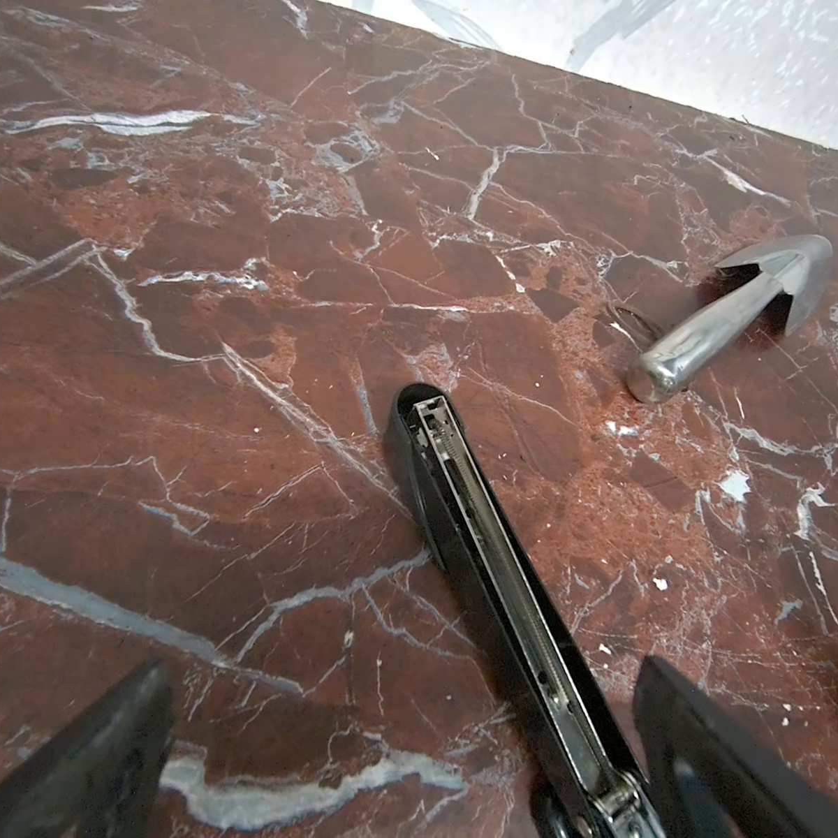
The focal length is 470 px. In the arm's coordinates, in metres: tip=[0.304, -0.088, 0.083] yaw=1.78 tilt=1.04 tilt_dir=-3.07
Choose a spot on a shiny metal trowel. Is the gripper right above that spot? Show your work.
Shiny metal trowel: pixel (792, 263)
Spot straight below the gripper: (344, 705)
Error right in the image ≈ 0.273 m
Error up in the image ≈ 0.232 m
Image right, in the arm's axes = (cos(yaw), sin(yaw)) = (cos(1.78), sin(1.78)) = (-0.208, 0.978)
Image up, in the arm's axes = (-sin(yaw), cos(yaw)) = (-0.978, -0.208)
Move = error right × image right + error up × image up = 0.273 × (-0.208, 0.978) + 0.232 × (-0.978, -0.208) = (-0.284, 0.219) m
Target = tip + move = (0.304, -0.088) + (-0.284, 0.219) = (0.020, 0.131) m
Distance to move = √((-0.284)² + 0.219²) = 0.359 m
Lined up (within 0.02 m)? 0.359 ≥ 0.02, so no
